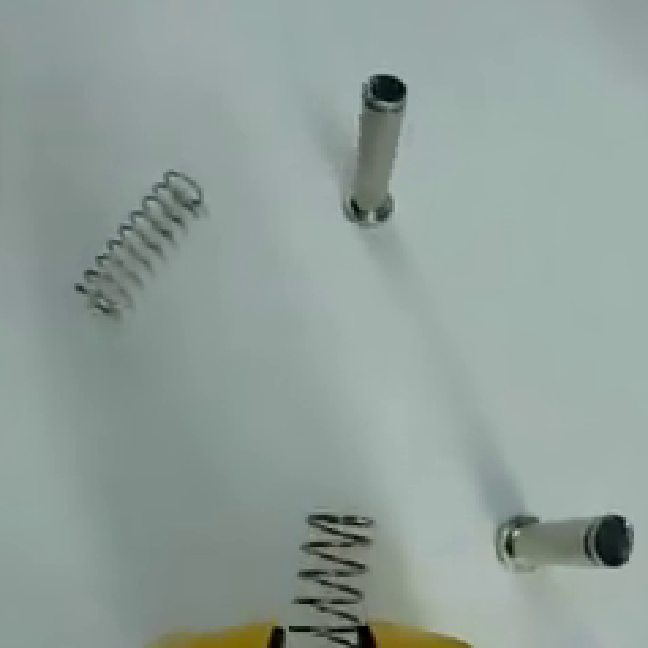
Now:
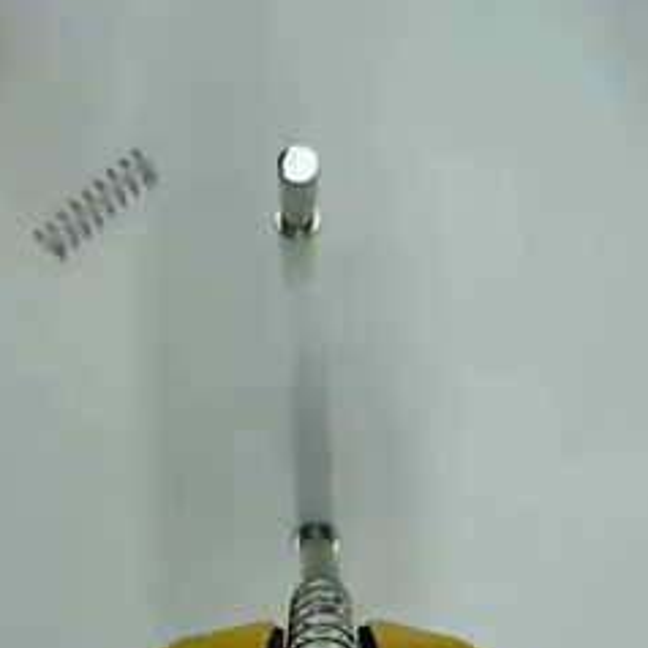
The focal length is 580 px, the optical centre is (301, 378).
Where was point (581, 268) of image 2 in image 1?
[634, 179]
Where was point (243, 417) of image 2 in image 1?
[387, 415]
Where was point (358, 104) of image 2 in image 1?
hidden
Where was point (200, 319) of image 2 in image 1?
[300, 324]
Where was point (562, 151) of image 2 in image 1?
[569, 87]
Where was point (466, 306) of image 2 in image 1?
[559, 237]
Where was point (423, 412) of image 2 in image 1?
[566, 350]
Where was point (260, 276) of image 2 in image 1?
[349, 262]
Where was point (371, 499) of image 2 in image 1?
[554, 459]
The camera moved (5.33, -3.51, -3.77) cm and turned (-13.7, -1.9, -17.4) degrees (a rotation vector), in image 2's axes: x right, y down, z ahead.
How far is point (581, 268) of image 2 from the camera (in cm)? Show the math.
Same point in image 1: (634, 179)
Lens distortion: too large to triangulate
Estimated depth ~ 21.0 cm
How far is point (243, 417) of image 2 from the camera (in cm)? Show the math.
Same point in image 1: (387, 415)
Lens distortion: small
Without the rotation = (387, 415) rotated by (13.7, 1.9, 17.4) degrees = (413, 305)
Parallax in x = 413 - 243 = 170 px
Pixels from centre = 413 - 301 = 112 px
Depth = (focal length * move right - pixels from centre * move ahead) / parallax = (580 * 5.33 - 112 * (-3.77)) / 170 = (3091.4 - (-422.24)) / 170 = 3513.64 / 170 = 20.7 cm
